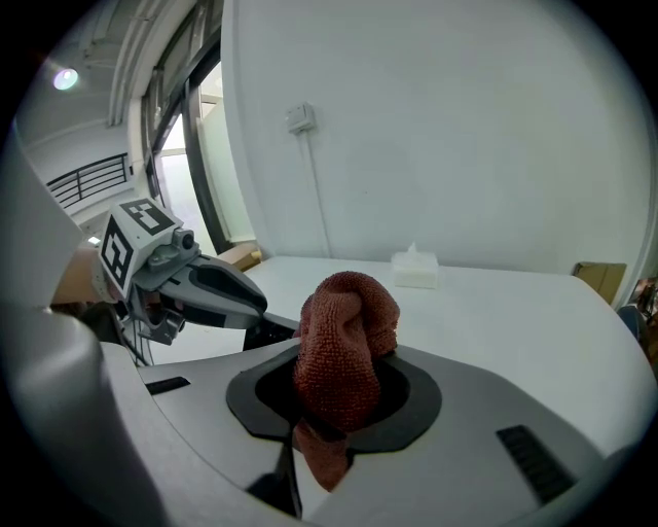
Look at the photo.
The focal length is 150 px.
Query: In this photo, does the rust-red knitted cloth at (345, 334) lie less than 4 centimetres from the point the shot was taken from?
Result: No
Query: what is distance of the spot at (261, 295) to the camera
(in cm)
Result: 16.8 centimetres
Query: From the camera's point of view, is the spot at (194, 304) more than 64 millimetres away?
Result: Yes
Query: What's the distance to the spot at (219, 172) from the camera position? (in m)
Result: 1.062 metres
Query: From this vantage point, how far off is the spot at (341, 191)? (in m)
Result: 0.491 metres
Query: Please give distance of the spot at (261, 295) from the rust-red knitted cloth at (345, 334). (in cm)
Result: 13.5 centimetres
